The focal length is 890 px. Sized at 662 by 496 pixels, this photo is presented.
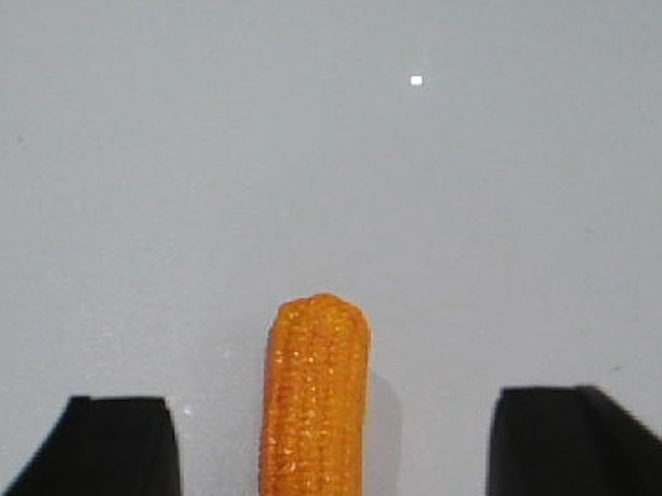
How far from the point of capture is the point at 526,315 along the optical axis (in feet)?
1.456

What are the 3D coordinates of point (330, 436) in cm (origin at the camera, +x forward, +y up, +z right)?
(36.1, -7.5, 0.0)

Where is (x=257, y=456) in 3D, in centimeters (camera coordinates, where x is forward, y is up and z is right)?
(40.2, -9.3, -3.3)

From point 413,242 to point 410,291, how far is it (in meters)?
0.034

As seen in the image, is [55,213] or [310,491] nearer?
[310,491]

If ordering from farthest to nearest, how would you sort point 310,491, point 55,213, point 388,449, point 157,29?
point 157,29 > point 55,213 > point 388,449 > point 310,491

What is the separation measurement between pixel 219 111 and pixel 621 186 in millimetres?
247

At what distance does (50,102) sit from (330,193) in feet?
0.689

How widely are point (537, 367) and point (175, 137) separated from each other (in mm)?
265

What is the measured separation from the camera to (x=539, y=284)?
45.6 centimetres

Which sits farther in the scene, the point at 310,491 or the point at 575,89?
the point at 575,89

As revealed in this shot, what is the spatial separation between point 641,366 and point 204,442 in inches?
8.00

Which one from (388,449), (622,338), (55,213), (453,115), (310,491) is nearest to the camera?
(310,491)

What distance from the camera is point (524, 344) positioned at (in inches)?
17.02

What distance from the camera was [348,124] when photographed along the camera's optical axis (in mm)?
551

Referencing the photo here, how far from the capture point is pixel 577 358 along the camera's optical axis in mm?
425

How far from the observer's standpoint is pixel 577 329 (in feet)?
1.430

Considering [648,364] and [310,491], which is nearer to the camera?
[310,491]

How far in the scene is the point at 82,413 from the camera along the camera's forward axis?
0.106m

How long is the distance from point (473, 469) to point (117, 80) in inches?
14.08

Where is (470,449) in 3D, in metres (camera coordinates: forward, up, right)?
(0.398, -0.088, 0.061)

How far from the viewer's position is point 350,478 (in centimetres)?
35.6

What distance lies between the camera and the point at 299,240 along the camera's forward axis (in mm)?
488
